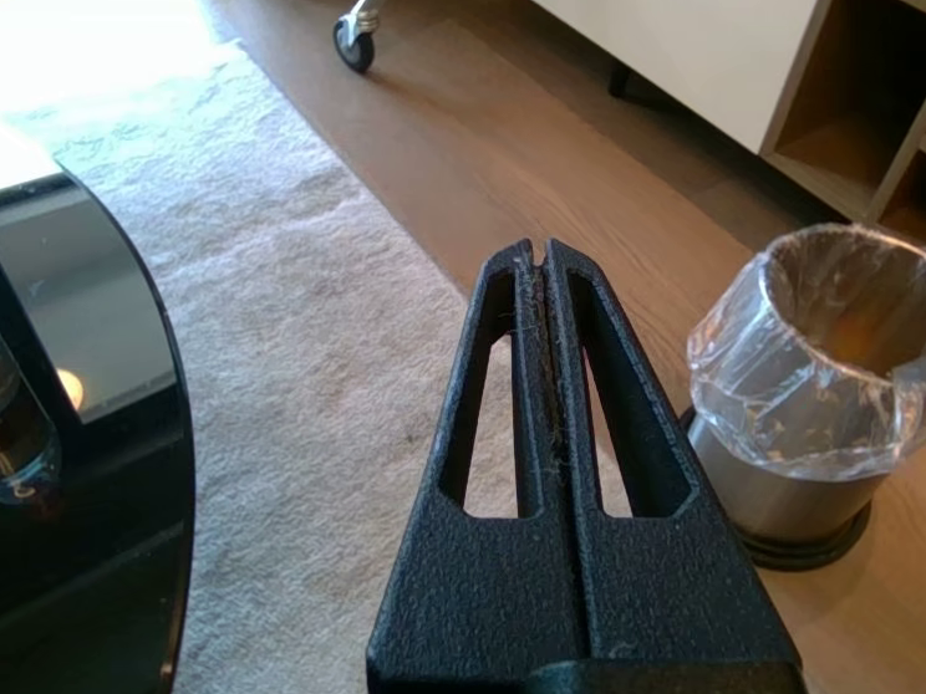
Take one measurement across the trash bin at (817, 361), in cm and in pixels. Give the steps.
Real size ≈ 21.3 cm
Edges: (731, 284), (915, 449)
Apparent size = √((915 - 731)² + (449 - 284)²) = 247 px
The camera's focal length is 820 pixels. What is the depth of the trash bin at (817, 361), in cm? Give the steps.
Depth = focal length × real size / apparent size = 820 × 21.3 / 247 = 70.7 cm
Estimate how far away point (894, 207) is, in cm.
106.2
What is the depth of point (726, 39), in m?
1.171
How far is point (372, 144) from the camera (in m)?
1.353
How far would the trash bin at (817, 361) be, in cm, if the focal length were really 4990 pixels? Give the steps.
Depth = focal length × real size / apparent size = 4990 × 21.3 / 247 = 430.3 cm
